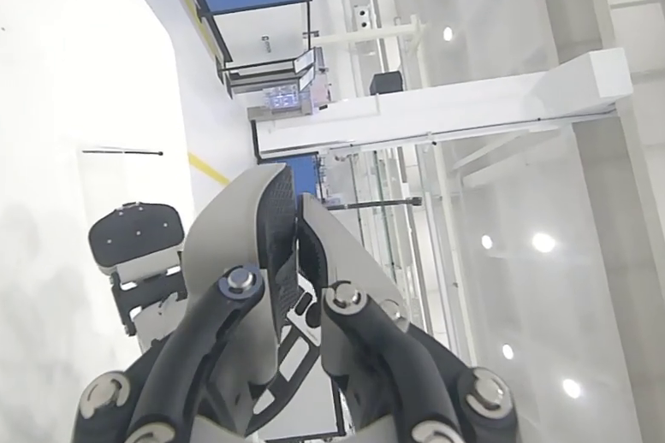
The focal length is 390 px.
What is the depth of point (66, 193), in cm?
34.8
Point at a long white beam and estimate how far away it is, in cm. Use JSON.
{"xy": [587, 85], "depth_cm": 239.3}
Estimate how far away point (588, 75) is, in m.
2.37
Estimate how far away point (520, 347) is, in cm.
368.2
